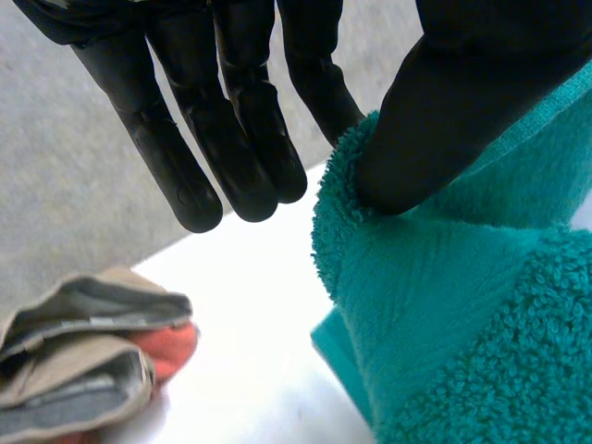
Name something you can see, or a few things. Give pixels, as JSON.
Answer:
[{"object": "terry towel", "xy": [462, 325]}]

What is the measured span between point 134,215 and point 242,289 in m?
0.34

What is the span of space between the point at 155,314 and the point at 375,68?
730mm

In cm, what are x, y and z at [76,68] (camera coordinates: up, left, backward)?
(25.5, 36.0, -58.7)

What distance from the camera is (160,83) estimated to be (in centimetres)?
64.8

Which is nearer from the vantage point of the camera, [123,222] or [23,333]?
[23,333]

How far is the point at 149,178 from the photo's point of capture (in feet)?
2.22

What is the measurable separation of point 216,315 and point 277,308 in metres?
0.08

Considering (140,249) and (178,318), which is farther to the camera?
(140,249)

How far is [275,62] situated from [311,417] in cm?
66.2

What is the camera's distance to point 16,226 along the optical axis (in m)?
0.60

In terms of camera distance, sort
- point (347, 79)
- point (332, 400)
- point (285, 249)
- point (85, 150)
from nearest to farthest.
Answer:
point (332, 400)
point (285, 249)
point (85, 150)
point (347, 79)

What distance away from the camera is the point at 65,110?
59.4cm

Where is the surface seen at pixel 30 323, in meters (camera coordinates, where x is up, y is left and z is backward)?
(-0.082, 0.223, -0.301)

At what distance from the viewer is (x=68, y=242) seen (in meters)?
0.64

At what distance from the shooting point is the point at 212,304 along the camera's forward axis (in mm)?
460

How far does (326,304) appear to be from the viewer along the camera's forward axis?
0.38 m

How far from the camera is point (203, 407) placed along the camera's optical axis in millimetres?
318
